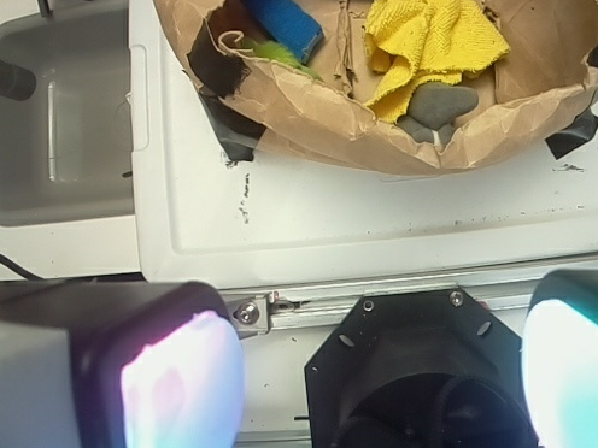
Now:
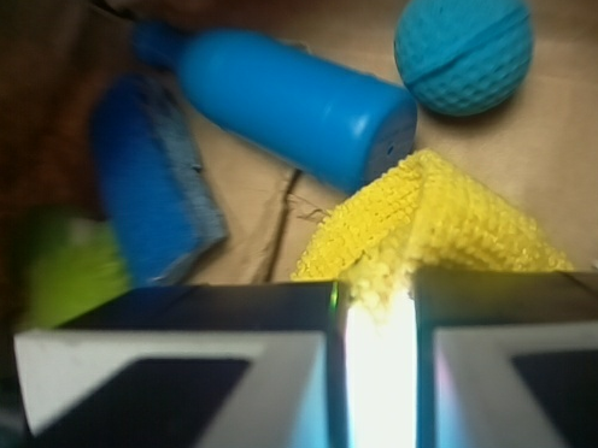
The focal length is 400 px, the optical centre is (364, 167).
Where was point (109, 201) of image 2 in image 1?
[269, 26]
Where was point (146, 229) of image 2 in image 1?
[294, 31]
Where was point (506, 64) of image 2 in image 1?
out of view
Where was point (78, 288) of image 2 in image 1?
[276, 57]
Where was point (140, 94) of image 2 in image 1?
out of view
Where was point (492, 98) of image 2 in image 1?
out of view
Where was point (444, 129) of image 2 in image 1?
out of view
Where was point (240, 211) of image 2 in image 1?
[326, 25]
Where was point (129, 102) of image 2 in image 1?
out of view
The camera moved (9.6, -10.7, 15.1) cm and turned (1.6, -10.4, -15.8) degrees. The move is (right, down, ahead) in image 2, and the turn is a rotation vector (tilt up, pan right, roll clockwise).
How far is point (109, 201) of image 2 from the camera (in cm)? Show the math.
Same point in image 1: (269, 26)
Lens distortion: too large to triangulate
Depth ≈ 12.7 cm
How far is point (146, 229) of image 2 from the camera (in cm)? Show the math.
Same point in image 1: (294, 31)
Lens distortion: small
Corrected for the turn = (294, 31) rotated by (-1.6, 10.4, 15.8) degrees = (404, 40)
Shift in x = 404 - 146 = 258 px
Pixels from centre = 404 - 364 = 40 px
Depth = (focal length * move right - pixels from centre * move ahead) / shift = (400 * 9.6 - 40 * 15.1) / 258 = (3840 - 604) / 258 = 3236 / 258 = 12.5 cm
